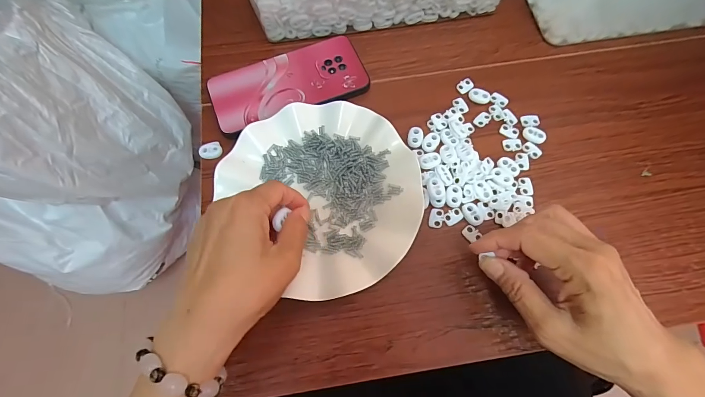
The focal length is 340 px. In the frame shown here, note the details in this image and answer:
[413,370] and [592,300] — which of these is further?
[413,370]

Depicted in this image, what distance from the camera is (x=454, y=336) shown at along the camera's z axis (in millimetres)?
284

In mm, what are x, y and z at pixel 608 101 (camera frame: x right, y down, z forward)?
(278, -106, 369)

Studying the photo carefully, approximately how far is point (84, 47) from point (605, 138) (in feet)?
2.32

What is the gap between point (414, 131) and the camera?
0.35m

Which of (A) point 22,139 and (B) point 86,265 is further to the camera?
(B) point 86,265

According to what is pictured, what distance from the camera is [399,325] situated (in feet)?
0.95

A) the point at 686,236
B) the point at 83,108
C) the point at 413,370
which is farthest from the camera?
the point at 83,108

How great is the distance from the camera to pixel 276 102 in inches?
14.10

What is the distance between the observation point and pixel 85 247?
1.870ft

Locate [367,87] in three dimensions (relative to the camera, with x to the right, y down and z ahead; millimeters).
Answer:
(16, -120, 368)

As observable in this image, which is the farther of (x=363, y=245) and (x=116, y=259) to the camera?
(x=116, y=259)

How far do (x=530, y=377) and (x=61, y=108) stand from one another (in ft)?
2.15

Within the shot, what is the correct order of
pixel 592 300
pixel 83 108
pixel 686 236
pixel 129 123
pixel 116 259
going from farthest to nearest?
pixel 116 259 → pixel 129 123 → pixel 83 108 → pixel 686 236 → pixel 592 300

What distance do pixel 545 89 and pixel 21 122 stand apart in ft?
2.01

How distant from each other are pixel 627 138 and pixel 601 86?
2.58 inches

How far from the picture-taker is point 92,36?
1.744 ft

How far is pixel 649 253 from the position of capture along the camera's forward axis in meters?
0.31

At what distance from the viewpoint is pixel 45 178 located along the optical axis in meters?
0.44

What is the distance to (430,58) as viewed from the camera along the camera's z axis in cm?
38.7

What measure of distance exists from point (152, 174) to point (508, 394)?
1.999 feet

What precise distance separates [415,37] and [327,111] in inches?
6.08

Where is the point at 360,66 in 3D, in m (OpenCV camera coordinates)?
(0.009, -0.145, 0.371)
